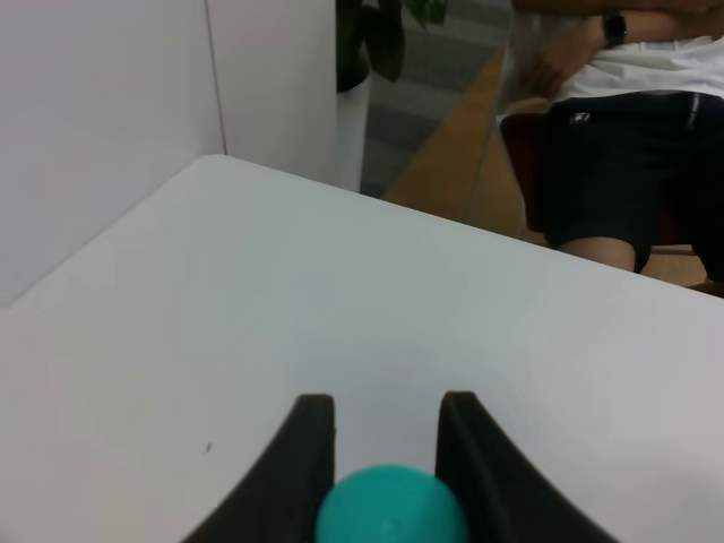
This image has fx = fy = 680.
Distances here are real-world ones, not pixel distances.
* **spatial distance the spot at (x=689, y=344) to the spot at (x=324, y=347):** 289 mm
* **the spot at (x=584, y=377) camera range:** 516 mm
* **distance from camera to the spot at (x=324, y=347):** 526 mm
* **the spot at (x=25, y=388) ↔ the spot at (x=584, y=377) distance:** 406 mm
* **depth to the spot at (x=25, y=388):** 492 mm
